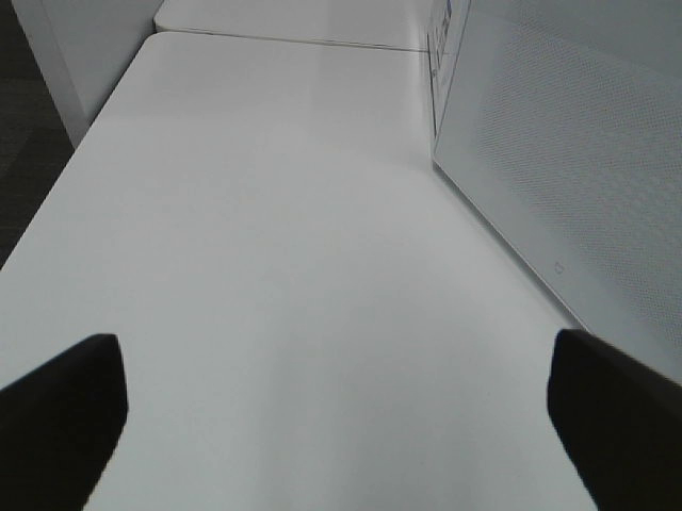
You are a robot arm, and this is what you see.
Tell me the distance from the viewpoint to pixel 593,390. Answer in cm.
approx. 10.4 centimetres

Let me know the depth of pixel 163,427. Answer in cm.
approx. 36.2 centimetres

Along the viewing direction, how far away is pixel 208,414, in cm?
approx. 37.0 centimetres

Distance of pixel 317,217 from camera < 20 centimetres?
no

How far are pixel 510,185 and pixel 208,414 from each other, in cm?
approx. 30.4 centimetres

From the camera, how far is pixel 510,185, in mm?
approx. 453 millimetres

